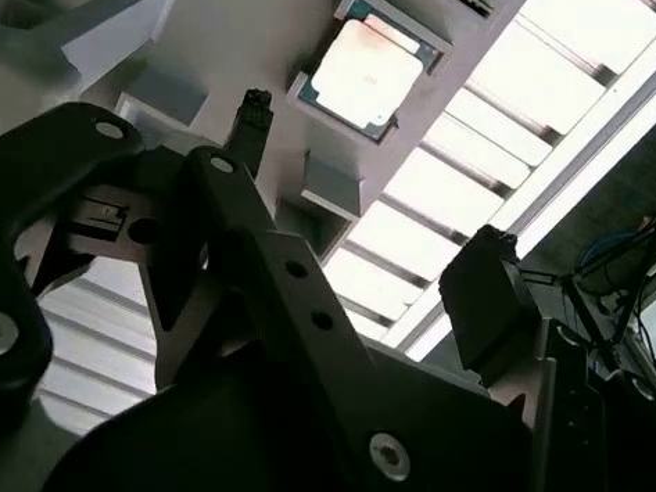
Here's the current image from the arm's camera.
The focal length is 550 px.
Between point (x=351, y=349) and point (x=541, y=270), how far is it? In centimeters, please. 143.1 cm
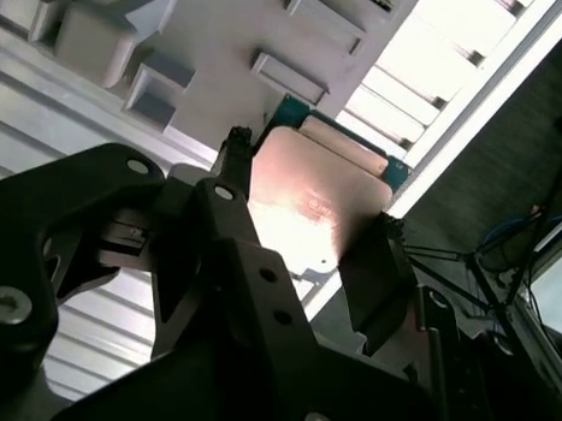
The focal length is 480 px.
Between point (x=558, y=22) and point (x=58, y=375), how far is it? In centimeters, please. 58.3 cm
